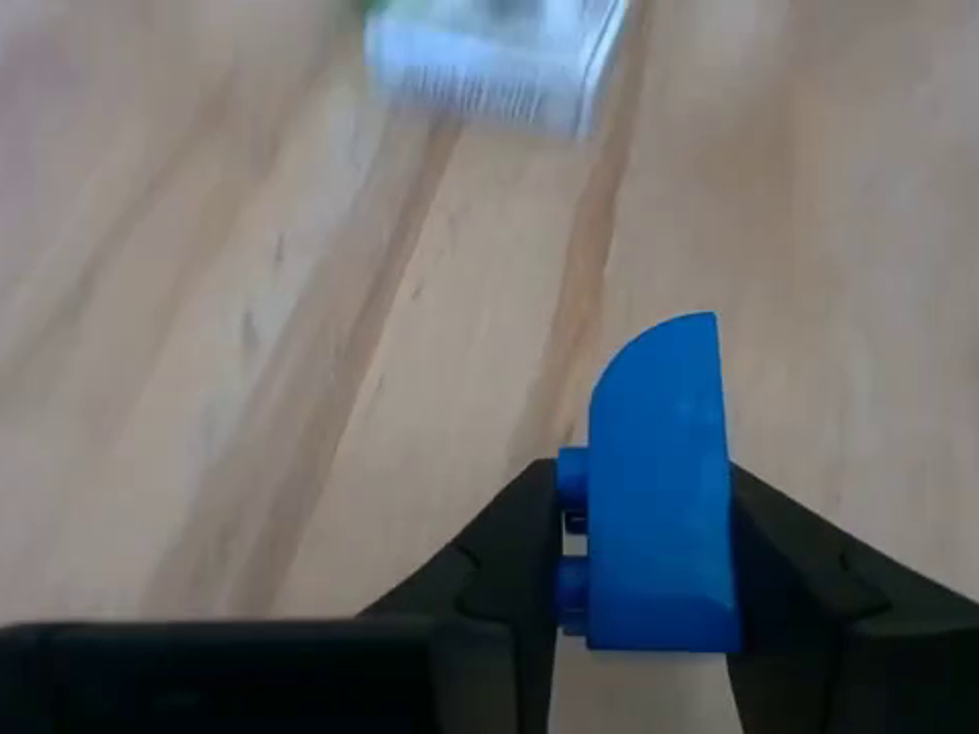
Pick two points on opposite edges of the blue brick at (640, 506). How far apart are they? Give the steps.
Real size ≈ 4.4 cm
Edge pixels: (630, 341), (650, 651)
Size in pixels = √((650 - 630)² + (651 - 341)²) = 311 px
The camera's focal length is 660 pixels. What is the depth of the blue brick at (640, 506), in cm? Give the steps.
Distance from the camera = focal length × real size / size in pixels = 660 × 4.4 / 311 = 9.3 cm
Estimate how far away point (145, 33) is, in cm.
20.3
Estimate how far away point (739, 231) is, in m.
0.17
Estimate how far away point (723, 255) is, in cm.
16.9
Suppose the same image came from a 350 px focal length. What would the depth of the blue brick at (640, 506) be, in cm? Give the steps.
Distance from the camera = focal length × real size / size in pixels = 350 × 4.4 / 311 = 5.0 cm
